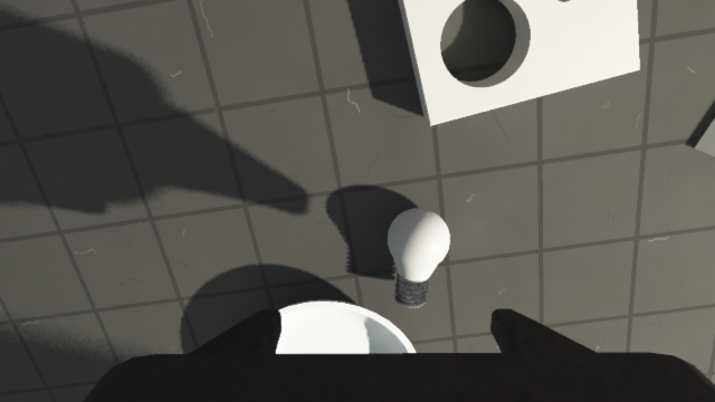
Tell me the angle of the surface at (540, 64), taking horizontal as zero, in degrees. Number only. 0
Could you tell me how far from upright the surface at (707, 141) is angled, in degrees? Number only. 89
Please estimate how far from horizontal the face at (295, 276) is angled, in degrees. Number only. 0
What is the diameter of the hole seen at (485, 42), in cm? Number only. 3.1
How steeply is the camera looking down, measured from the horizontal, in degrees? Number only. 68
